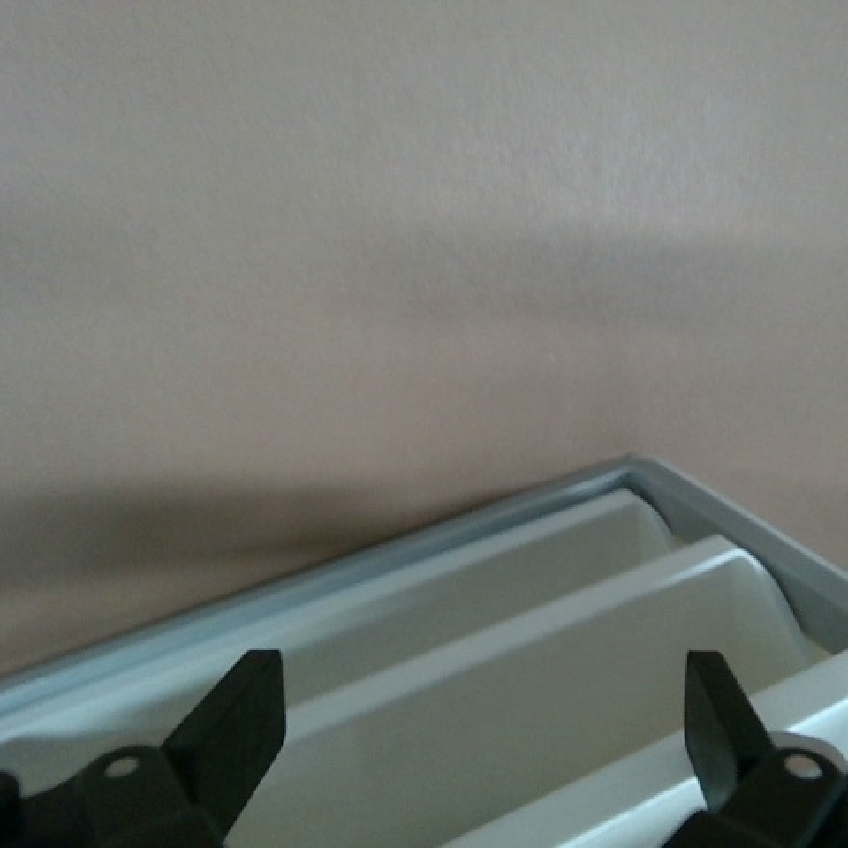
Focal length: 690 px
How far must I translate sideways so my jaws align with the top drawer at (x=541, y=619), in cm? right: 1.4
